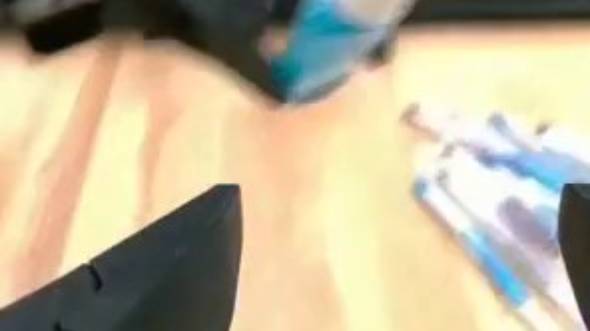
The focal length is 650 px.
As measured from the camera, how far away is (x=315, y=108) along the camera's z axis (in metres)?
0.527

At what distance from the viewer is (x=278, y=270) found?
1.277 feet

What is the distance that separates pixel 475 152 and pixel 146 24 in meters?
0.285

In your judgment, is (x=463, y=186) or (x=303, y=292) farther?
(x=463, y=186)

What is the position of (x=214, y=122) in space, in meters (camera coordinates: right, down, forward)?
(-0.062, -0.035, 0.511)

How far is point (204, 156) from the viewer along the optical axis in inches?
18.72

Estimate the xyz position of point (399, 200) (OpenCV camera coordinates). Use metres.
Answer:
(0.072, 0.023, 0.437)

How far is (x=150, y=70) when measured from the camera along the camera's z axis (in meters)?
0.576

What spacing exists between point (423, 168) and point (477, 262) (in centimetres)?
9.2

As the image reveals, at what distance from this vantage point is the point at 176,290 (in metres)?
0.077

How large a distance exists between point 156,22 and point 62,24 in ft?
0.114

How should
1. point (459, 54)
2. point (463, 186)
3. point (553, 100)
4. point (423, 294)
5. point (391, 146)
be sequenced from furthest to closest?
point (459, 54), point (553, 100), point (391, 146), point (463, 186), point (423, 294)

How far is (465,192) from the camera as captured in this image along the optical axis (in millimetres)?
433

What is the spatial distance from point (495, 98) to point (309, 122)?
16.5 cm

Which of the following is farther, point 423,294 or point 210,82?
point 210,82

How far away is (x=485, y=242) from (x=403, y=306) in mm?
72

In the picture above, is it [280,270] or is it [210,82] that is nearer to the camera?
[280,270]

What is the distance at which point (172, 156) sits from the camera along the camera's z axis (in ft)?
1.560

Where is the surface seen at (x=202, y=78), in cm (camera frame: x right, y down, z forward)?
(-8.0, -7.7, 56.4)

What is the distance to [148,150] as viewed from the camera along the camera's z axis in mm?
482

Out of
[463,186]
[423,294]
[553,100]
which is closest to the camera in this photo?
[423,294]

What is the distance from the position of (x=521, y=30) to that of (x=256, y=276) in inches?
16.46

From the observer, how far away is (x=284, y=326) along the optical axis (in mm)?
357
